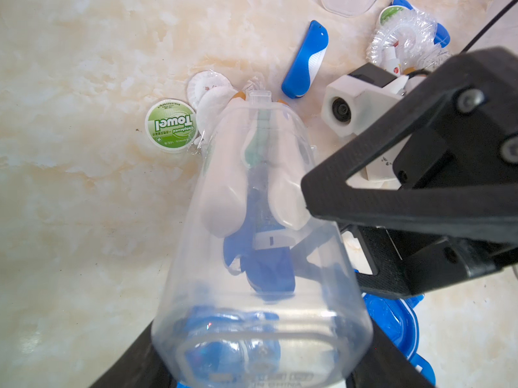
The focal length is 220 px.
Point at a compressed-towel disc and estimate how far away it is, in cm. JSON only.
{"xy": [171, 127], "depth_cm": 20.5}
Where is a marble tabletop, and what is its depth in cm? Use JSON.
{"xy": [45, 168], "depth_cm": 17.7}
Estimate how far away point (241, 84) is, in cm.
22.8
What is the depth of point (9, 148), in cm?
17.3
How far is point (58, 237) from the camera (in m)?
0.172
